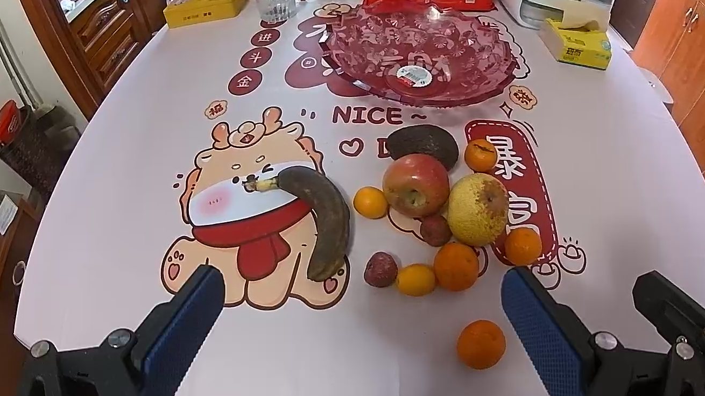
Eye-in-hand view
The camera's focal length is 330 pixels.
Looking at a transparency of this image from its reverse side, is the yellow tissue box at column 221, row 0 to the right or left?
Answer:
right
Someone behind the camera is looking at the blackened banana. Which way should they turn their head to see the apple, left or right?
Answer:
right
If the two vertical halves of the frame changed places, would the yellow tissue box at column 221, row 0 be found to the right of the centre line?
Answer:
yes
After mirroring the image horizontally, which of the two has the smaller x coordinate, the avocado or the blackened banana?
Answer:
the avocado
